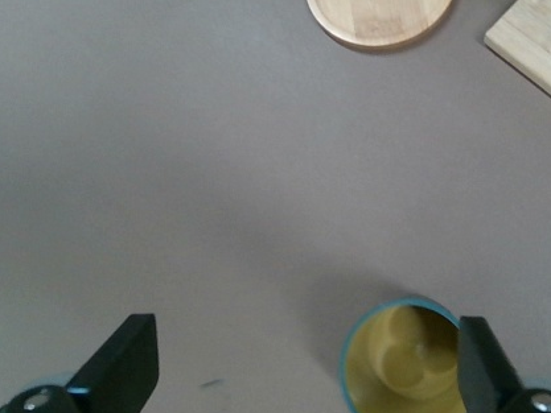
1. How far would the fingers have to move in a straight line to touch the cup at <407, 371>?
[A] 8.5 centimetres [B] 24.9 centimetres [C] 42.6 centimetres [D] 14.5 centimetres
B
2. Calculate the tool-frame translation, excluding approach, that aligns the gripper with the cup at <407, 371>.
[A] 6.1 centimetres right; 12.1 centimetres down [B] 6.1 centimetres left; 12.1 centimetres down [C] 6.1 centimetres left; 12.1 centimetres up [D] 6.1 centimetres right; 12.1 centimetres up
A
